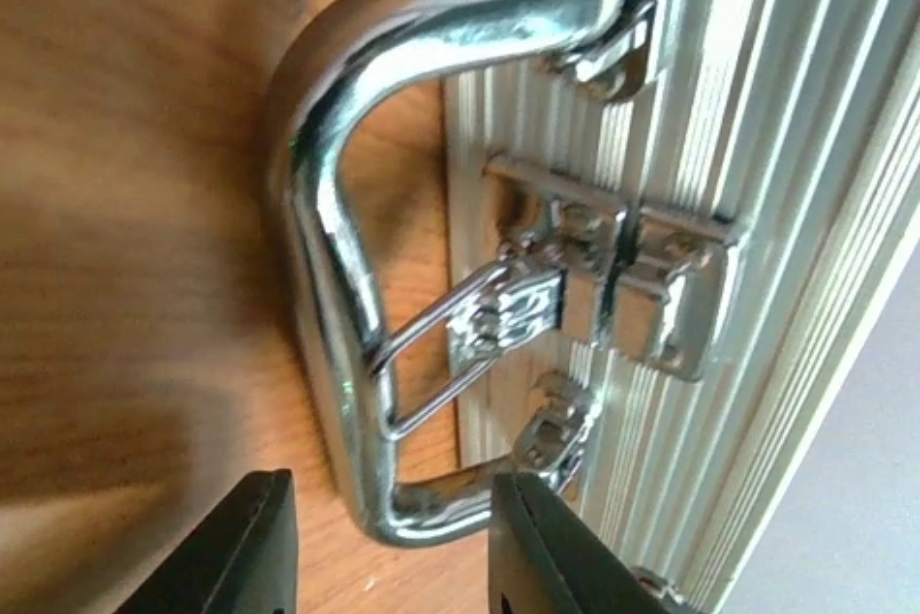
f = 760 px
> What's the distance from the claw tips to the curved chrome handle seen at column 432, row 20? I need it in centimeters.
6.1 cm
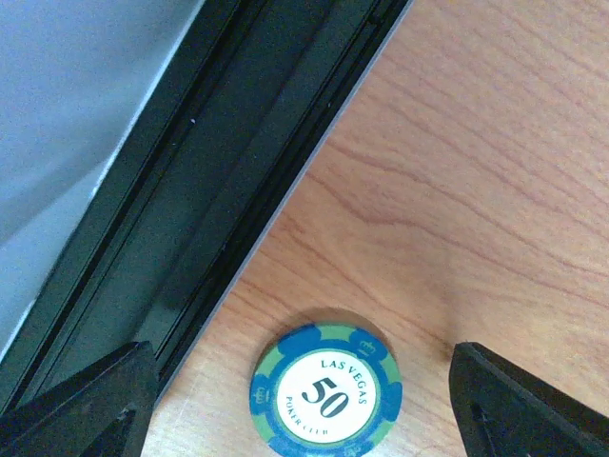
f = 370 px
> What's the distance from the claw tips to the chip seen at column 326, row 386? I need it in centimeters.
0.8 cm
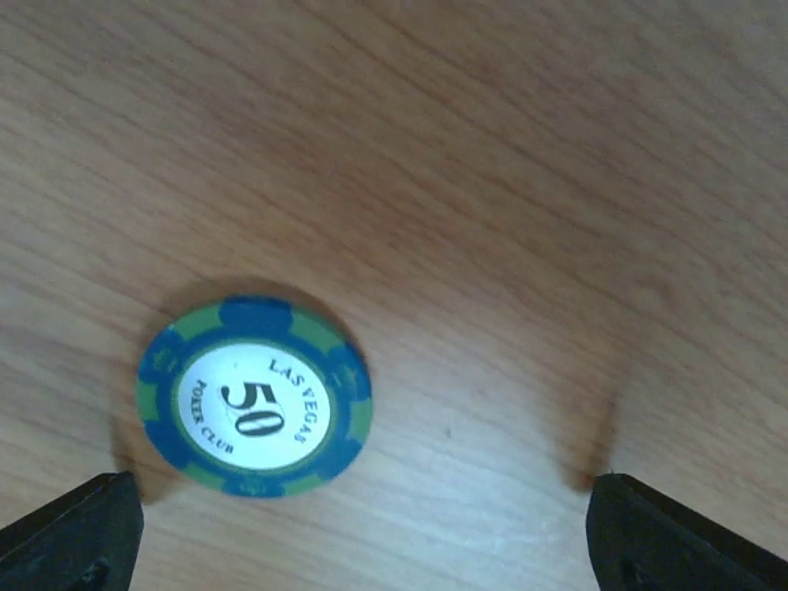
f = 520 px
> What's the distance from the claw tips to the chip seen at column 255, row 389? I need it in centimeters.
3.1 cm
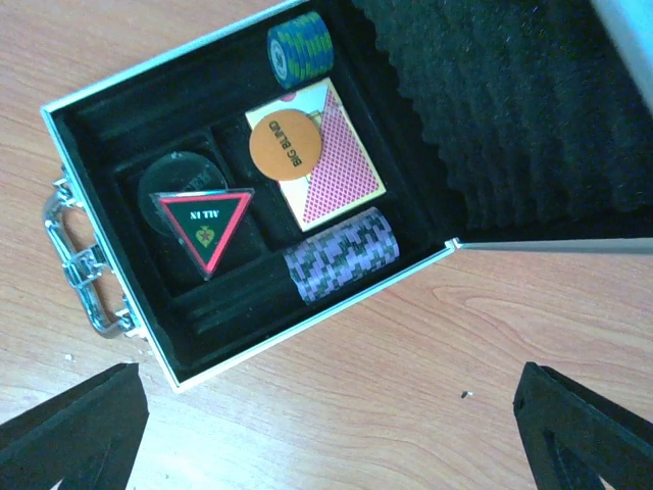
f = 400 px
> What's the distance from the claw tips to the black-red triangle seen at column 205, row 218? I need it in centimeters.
20.3 cm
